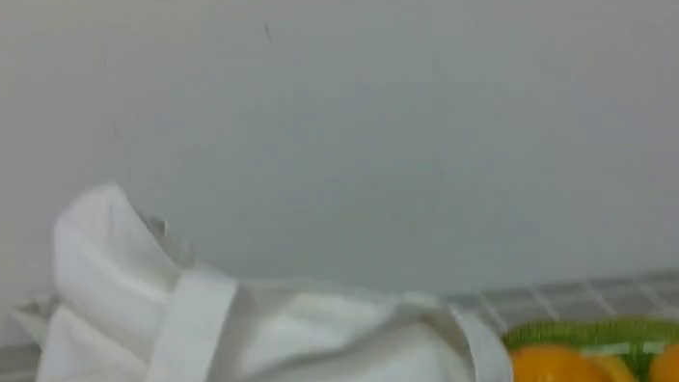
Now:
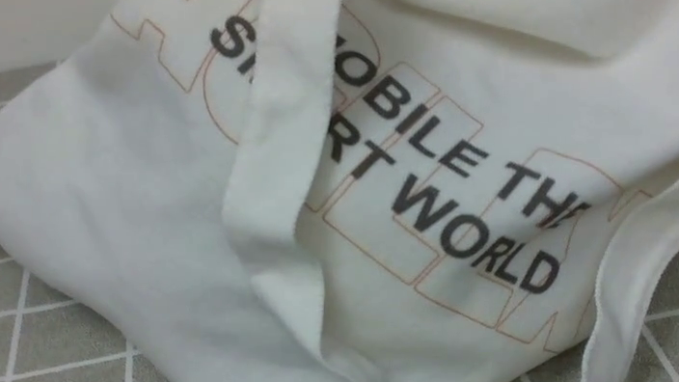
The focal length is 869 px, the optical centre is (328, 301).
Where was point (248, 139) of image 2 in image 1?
out of view
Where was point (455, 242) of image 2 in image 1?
out of view
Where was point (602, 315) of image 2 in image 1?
out of view
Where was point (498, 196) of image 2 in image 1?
out of view
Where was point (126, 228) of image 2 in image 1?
out of view
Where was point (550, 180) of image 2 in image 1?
out of view
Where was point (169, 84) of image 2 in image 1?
out of view
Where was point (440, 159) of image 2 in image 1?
out of view
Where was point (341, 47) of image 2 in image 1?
out of view
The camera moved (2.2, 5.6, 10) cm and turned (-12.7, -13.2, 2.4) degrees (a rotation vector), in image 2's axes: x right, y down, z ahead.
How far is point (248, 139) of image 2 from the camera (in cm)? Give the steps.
Match in image 1: out of view, so can't triangulate
Depth ~ 24.3 cm
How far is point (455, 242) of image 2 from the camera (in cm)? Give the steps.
Match in image 1: out of view, so can't triangulate
Depth ~ 25.1 cm
